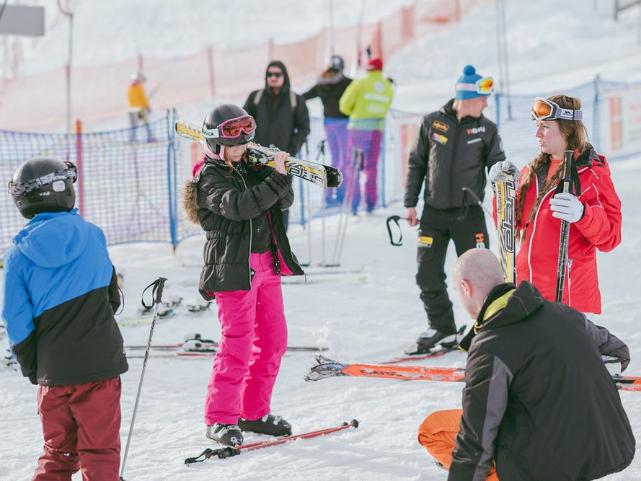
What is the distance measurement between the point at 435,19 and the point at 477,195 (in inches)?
1991

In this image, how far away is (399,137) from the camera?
977 inches

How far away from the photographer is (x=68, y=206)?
6.54m

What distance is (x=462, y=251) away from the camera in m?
11.9

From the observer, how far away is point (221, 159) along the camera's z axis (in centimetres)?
851

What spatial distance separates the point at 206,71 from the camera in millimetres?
51202

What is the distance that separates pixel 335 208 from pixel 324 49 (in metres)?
31.2

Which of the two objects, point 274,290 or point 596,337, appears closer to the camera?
point 596,337

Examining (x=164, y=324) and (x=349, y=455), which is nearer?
(x=349, y=455)

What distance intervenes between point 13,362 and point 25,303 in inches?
203

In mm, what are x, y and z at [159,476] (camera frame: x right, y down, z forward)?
(-777, 1139, 7828)

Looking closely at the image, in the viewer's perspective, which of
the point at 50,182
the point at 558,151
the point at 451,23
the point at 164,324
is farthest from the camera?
the point at 451,23

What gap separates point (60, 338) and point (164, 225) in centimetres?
1394

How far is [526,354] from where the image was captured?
5.16m

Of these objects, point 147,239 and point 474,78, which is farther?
point 147,239

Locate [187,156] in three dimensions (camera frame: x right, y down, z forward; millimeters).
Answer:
(-1847, -1158, 22444)

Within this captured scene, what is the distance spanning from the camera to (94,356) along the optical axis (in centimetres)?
643

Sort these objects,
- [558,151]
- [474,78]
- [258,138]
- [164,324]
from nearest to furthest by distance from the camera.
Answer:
1. [558,151]
2. [474,78]
3. [164,324]
4. [258,138]

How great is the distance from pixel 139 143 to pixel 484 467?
53.8ft

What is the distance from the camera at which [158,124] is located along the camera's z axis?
44073mm

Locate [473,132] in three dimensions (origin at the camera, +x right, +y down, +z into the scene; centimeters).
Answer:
(109, -77, 1153)

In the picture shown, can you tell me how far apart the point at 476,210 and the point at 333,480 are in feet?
14.5

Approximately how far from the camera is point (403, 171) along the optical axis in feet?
82.1
